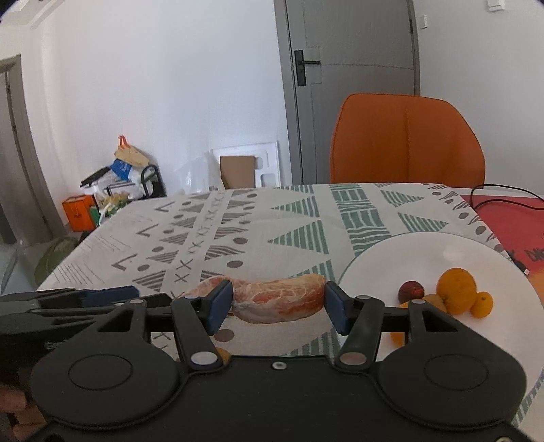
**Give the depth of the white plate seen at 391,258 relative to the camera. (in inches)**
9.1

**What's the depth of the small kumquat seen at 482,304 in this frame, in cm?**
16.5

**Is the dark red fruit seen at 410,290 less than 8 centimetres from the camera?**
No

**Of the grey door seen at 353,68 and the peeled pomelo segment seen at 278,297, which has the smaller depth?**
peeled pomelo segment

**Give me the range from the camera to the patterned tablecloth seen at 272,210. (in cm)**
39.2

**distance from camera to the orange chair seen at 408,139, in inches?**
24.9

